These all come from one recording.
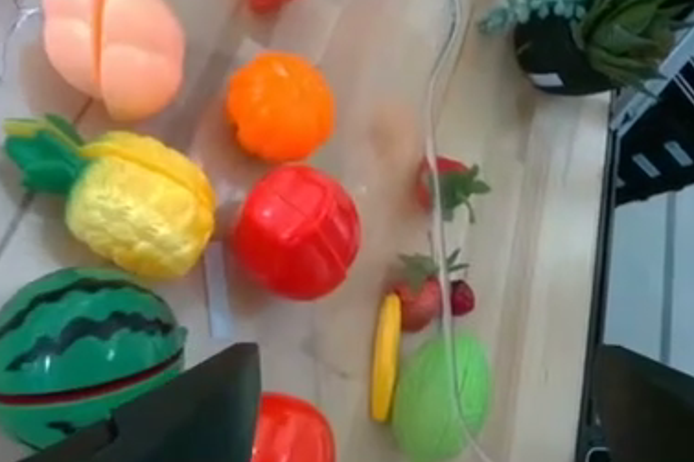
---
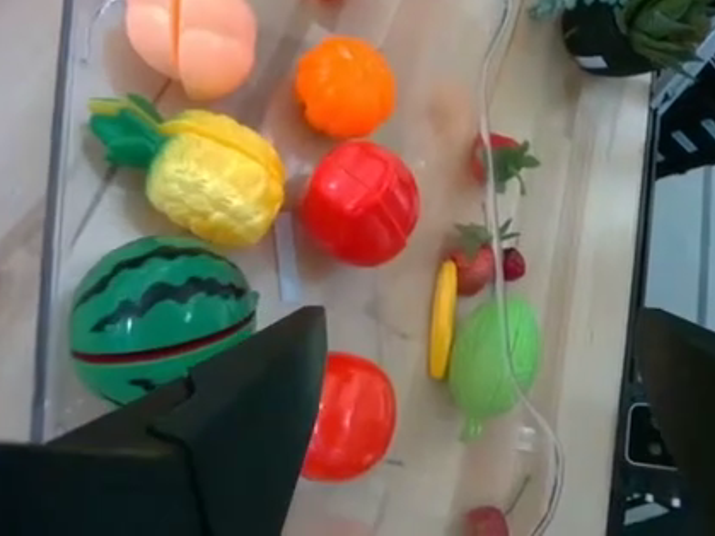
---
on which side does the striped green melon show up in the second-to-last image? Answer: left
